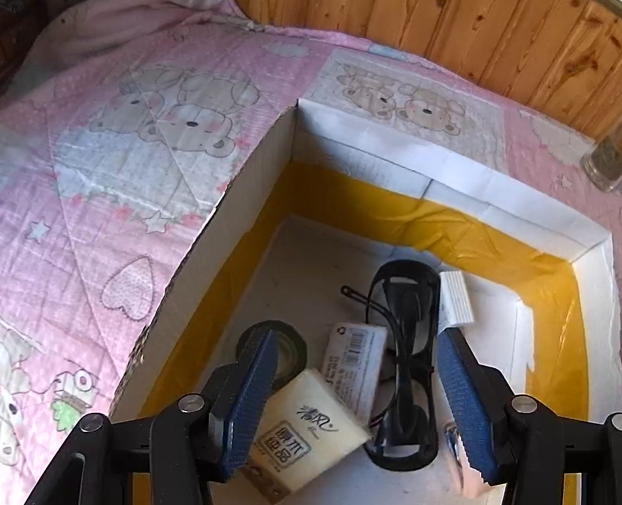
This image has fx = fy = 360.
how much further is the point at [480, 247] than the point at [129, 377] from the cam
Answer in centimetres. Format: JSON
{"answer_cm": 12.2}
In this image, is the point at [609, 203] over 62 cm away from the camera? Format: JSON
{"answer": false}
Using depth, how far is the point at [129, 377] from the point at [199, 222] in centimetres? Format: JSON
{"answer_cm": 19.0}
